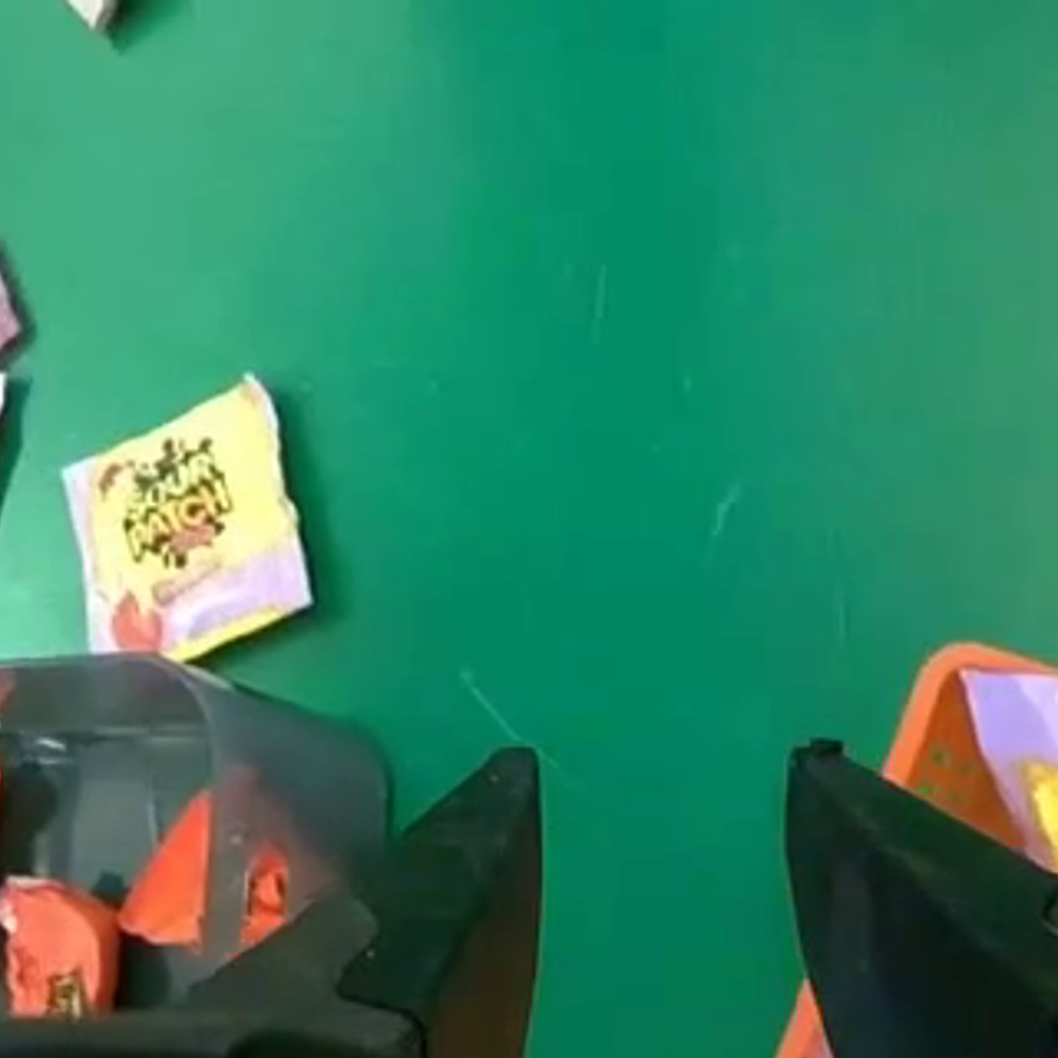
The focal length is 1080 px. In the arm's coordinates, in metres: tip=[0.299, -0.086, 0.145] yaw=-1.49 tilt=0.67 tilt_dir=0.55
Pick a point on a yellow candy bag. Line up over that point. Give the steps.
Yellow candy bag: at (196, 573)
Where the gripper would land: (834, 831)
Gap right in the picture: about -0.182 m
Gap up in the picture: about 0.078 m
Picture right, in the arm's axes = (cos(yaw), sin(yaw)) = (cos(-1.49), sin(-1.49)) = (0.081, -0.997)
Picture up, in the arm's axes = (-sin(yaw), cos(yaw)) = (0.997, 0.081)
Move = gap right * picture right + gap up * picture up = -0.182 * (0.081, -0.997) + 0.078 * (0.997, 0.081) = (0.063, 0.188) m
Target = tip + move = (0.299, -0.086) + (0.063, 0.188) = (0.362, 0.102) m
Length of the move = sqrt(0.063^2 + 0.188^2) = 0.198 m
Lined up before moving (within 0.02 m)? 0.198 >= 0.02, so no
